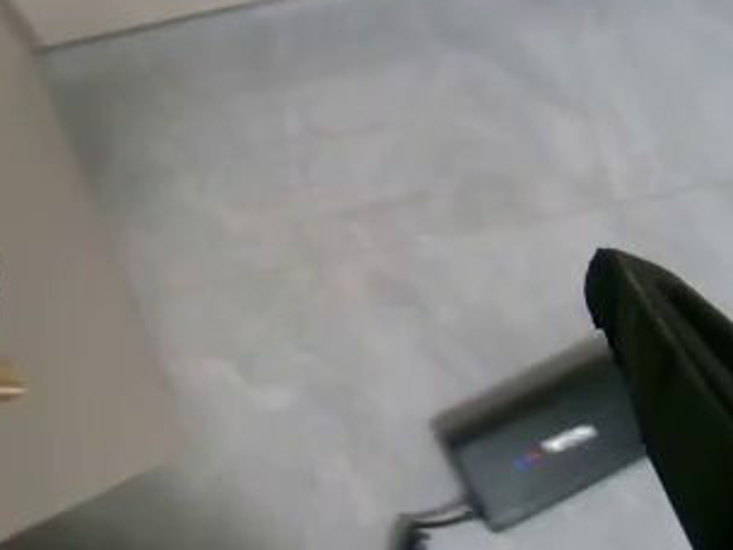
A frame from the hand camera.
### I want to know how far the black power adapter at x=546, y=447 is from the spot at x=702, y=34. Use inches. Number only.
18.0

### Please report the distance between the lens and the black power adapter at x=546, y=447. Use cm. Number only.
76.0

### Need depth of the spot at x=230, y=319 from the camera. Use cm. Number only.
79.9

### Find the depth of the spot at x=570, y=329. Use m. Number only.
0.829

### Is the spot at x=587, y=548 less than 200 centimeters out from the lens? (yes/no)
yes

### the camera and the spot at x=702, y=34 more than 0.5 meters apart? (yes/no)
yes

